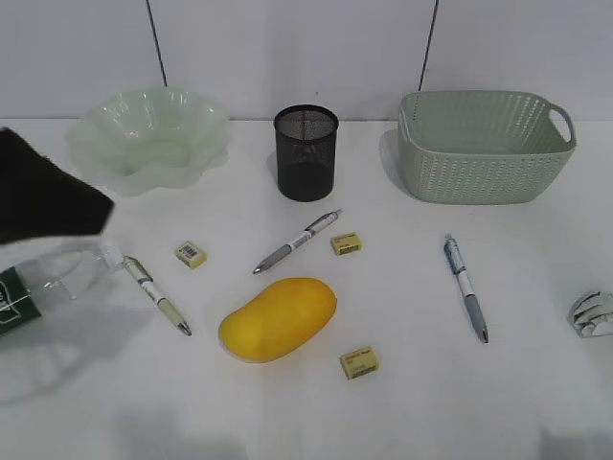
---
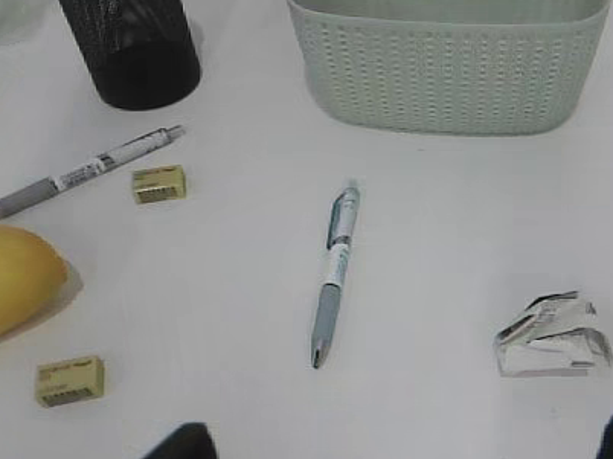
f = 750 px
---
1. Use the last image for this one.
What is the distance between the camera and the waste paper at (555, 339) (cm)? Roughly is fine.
40
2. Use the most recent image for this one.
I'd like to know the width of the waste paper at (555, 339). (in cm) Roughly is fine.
6
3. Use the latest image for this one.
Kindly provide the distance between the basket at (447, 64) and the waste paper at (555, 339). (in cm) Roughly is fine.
19
